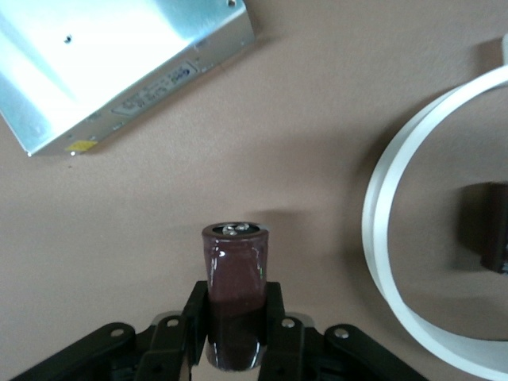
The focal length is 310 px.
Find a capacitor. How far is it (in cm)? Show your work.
Position in the image: (235, 294)
Edges: (208, 296), (266, 296)
Size in pixels = 266 − 208 = 58 px
Real size ≈ 2.5 cm
Depth = focal length × real size ÷ size in pixels = 310 × 2.5 ÷ 58 = 13.4 cm
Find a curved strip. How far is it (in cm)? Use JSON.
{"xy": [379, 238], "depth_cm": 15.6}
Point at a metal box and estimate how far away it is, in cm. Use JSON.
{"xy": [119, 63], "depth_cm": 14.3}
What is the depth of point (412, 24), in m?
0.163
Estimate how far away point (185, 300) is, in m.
0.199
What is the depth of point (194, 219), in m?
0.191
